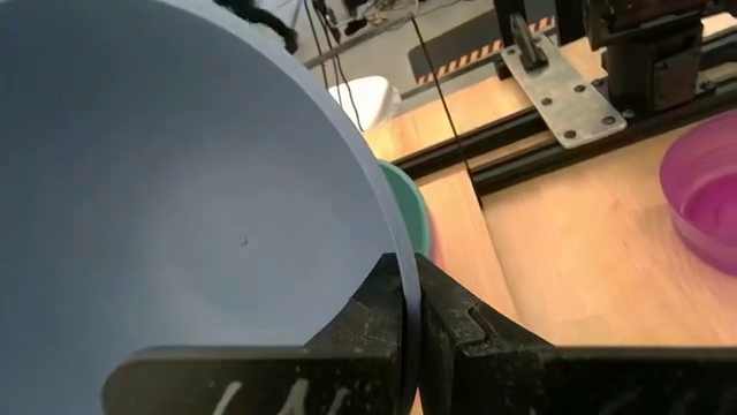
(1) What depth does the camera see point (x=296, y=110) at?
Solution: 3.9 inches
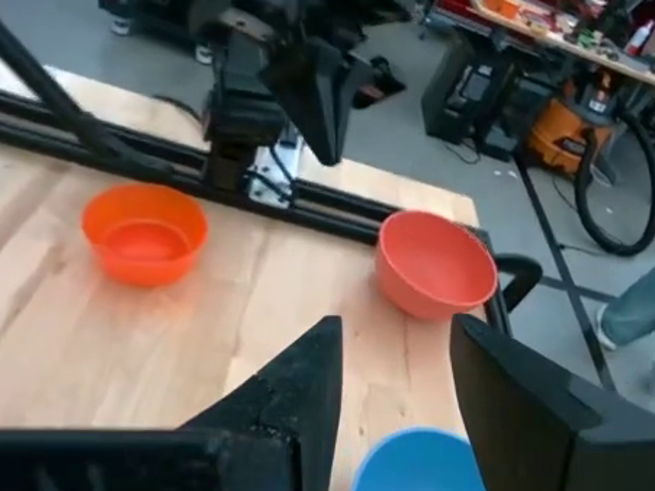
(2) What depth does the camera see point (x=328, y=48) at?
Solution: 12.8 inches
